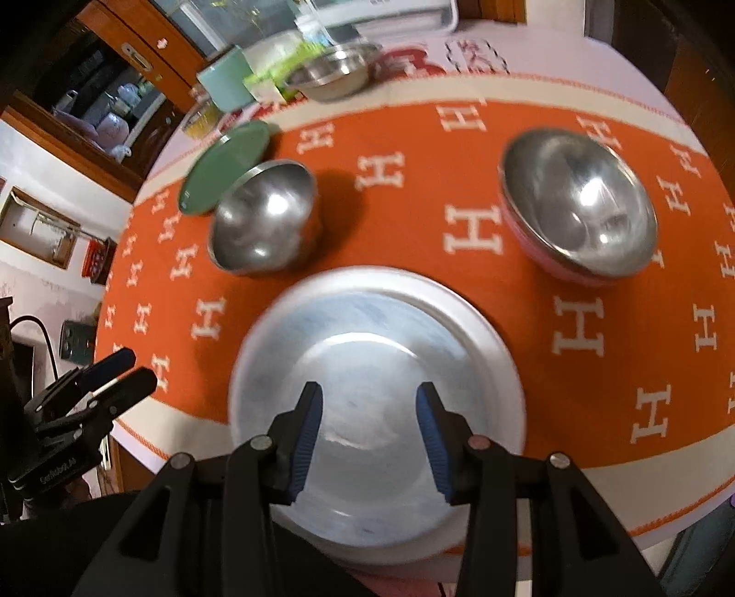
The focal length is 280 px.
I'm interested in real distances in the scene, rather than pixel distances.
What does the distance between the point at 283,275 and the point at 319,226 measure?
0.213ft

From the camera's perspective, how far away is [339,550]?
173 mm

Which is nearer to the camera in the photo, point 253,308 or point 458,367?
point 458,367

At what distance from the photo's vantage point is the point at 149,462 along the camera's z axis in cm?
26.2

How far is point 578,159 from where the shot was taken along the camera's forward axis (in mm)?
135

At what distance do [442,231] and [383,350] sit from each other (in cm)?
10.7

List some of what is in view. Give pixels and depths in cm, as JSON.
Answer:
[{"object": "bowl", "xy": [367, 348], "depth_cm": 20.4}, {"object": "plate", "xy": [498, 367], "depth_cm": 16.4}]

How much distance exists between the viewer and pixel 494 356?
166 mm

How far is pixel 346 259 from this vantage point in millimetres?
236

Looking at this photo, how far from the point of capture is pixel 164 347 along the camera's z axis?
28.9 centimetres

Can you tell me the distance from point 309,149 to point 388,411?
0.30 meters

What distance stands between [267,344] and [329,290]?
68mm

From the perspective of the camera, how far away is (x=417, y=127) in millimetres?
253

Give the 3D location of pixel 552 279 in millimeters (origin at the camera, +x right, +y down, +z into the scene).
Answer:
(140, -28, 180)

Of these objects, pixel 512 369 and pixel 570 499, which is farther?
pixel 512 369

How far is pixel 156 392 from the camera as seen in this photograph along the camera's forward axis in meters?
0.28

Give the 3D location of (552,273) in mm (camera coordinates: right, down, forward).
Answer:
(118, -28, 151)

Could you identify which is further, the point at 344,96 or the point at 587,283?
the point at 344,96
